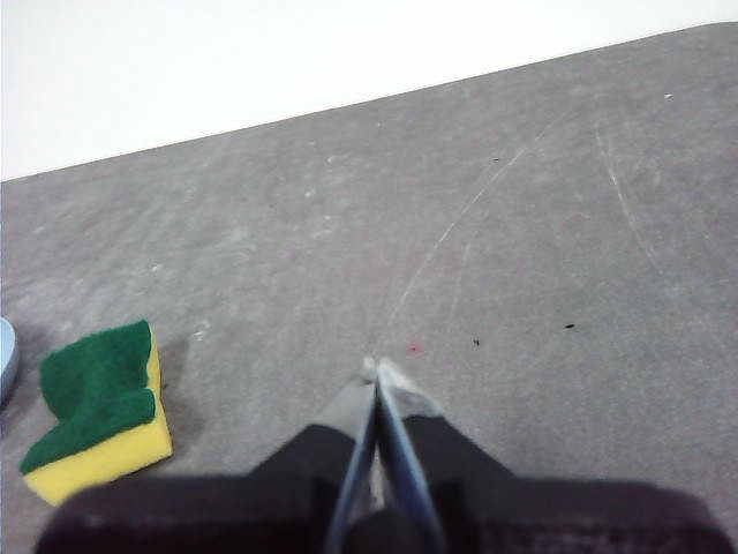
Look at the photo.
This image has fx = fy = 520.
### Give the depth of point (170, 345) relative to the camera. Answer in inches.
14.4 inches

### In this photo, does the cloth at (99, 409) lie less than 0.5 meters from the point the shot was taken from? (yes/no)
yes

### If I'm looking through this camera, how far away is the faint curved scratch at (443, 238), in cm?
40.4 centimeters

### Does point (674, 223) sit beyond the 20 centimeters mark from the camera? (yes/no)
yes

